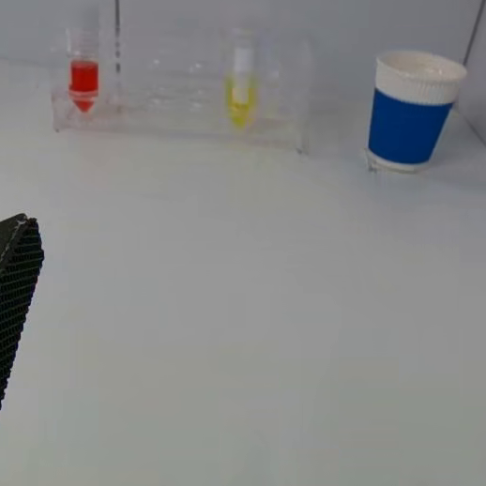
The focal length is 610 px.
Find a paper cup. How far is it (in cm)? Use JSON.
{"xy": [420, 78], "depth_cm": 50.3}
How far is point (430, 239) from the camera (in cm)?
46.8
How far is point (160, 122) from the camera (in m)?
0.581
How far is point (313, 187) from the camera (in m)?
0.520
